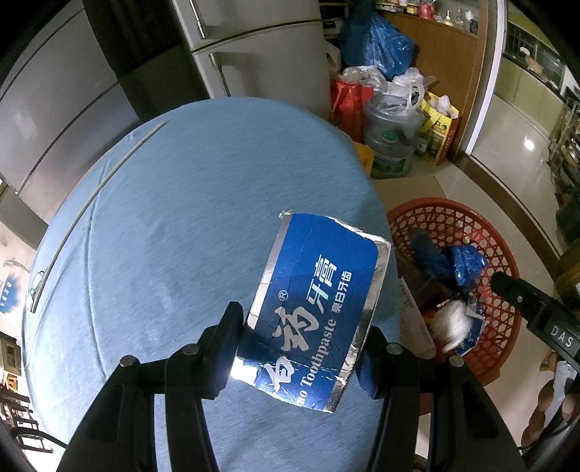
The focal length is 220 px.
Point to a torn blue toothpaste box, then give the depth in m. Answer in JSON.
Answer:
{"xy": [318, 294], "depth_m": 0.089}

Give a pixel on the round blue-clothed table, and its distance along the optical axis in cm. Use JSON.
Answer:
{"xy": [181, 225], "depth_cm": 23.1}

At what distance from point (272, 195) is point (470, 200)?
1153mm

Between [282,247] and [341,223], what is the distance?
0.03 m

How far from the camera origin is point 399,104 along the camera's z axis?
0.75 metres

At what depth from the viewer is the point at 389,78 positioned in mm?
816

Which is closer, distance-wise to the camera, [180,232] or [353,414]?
[353,414]

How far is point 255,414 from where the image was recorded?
13.3cm

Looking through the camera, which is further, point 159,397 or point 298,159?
point 298,159

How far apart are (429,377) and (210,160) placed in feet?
1.06

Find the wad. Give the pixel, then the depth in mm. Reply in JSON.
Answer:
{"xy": [452, 323], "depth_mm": 229}

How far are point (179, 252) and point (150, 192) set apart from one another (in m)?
0.14

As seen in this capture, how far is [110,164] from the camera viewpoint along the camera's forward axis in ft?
1.27

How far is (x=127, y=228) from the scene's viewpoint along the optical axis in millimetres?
251

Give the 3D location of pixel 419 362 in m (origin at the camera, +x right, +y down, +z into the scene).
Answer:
(0.050, 0.044, 0.067)

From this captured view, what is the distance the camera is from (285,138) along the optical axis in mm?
273

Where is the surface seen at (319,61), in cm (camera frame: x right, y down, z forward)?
(12.2, -76.4, 67.2)

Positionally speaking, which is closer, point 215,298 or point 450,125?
point 215,298

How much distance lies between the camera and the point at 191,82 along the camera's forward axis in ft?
3.10

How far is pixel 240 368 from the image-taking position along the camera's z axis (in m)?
0.09
